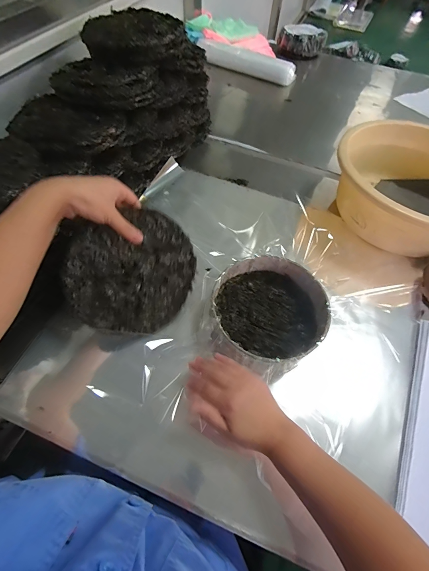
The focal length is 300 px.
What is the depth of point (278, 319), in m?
0.471
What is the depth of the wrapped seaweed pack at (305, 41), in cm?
117.3
